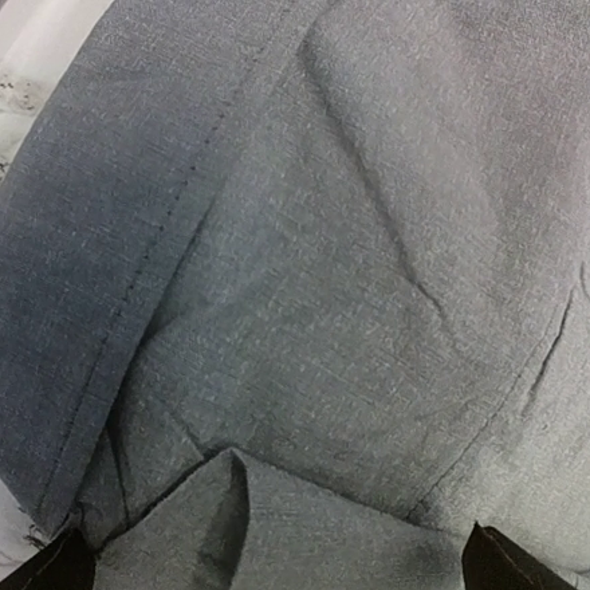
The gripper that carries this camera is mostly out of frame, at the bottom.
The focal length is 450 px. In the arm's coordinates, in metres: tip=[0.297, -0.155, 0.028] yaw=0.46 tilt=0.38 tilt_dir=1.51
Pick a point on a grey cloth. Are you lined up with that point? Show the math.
Grey cloth: pixel (365, 244)
Going straight down, the gripper lands at: (272, 547)
Offset right in the image ≈ 0.020 m
Offset up in the image ≈ 0.069 m
Image right, in the arm's axes = (cos(yaw), sin(yaw)) = (cos(0.46), sin(0.46)) = (0.896, 0.444)
Image up, in the arm's axes = (-sin(yaw), cos(yaw)) = (-0.444, 0.896)
Move = offset right × image right + offset up × image up = 0.020 × (0.896, 0.444) + 0.069 × (-0.444, 0.896) = (-0.013, 0.071) m
Target = tip + move = (0.297, -0.155) + (-0.013, 0.071) = (0.284, -0.084) m
Distance to move = √((-0.013)² + 0.071²) = 0.072 m
Lined up (within 0.02 m)? 0.072 ≥ 0.02, so no
